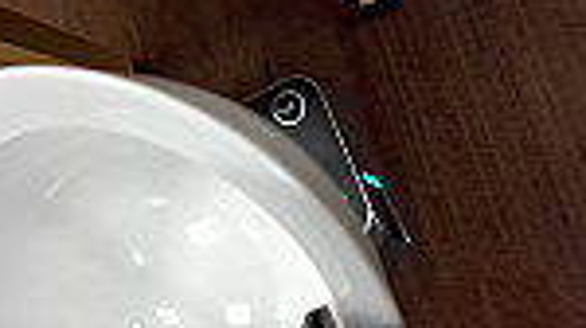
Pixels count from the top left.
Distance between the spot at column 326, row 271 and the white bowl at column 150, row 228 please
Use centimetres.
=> It's about 8.9 cm.
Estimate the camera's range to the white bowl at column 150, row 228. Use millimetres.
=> The white bowl at column 150, row 228 sits about 165 mm away.
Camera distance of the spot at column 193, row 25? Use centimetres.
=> It's roughly 98.1 cm from the lens.
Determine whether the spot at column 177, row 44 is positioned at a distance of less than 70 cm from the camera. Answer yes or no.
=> No.
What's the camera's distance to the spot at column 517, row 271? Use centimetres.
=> Roughly 70.3 cm.
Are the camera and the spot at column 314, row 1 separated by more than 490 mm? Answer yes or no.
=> Yes.
